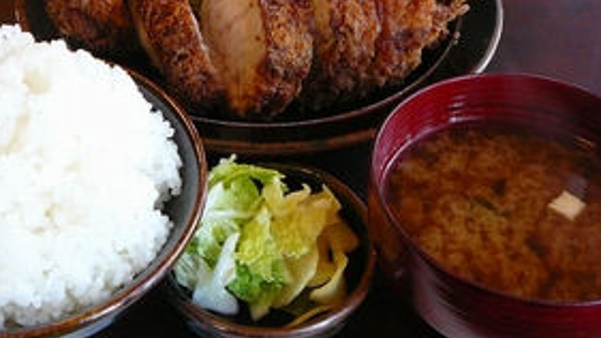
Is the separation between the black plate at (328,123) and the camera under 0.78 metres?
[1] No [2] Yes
2
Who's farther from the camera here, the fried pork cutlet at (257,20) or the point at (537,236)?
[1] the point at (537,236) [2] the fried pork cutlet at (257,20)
2
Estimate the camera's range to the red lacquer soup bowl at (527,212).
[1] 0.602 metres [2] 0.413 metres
2
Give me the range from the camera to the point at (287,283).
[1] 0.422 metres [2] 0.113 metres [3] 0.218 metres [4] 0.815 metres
1
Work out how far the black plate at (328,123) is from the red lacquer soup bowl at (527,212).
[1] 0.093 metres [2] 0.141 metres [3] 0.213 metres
1
